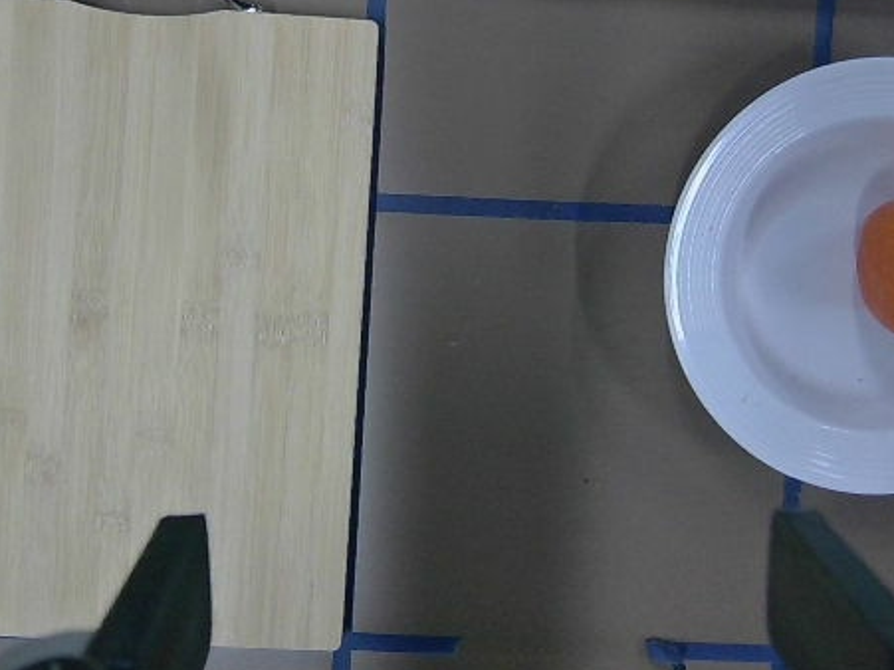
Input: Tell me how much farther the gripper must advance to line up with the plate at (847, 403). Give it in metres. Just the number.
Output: 0.318
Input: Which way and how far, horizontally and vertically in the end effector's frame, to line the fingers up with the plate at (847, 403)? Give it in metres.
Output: right 0.216 / down 0.082
